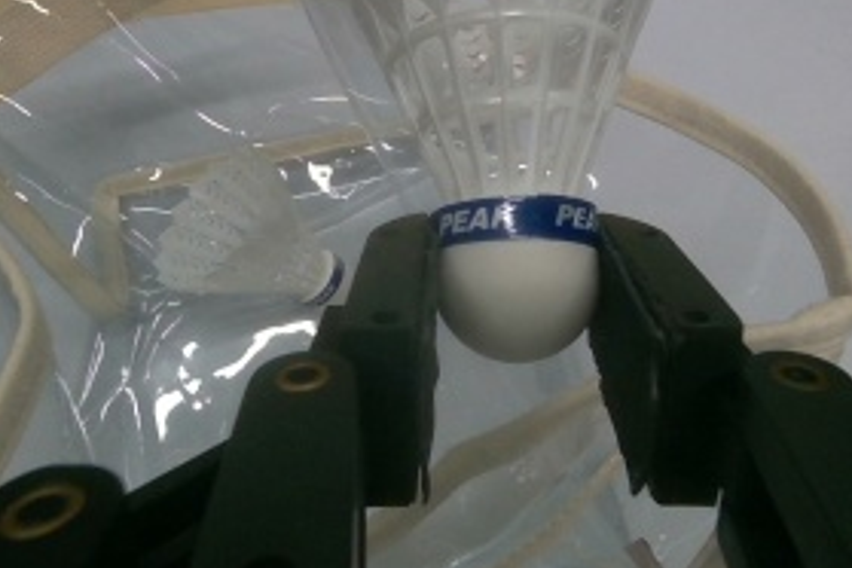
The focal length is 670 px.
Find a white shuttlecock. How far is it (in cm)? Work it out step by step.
Position in the image: (239, 248)
Edges: (247, 291), (260, 160)
Size in the image = √((260 − 247)² + (291 − 160)²) = 132 px
True size ≈ 5.2 cm
Depth = focal length × true size / size in the image = 670 × 5.2 / 132 = 26.4 cm
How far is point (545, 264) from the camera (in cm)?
9.5
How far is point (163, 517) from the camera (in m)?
0.065
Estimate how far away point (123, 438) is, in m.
0.281
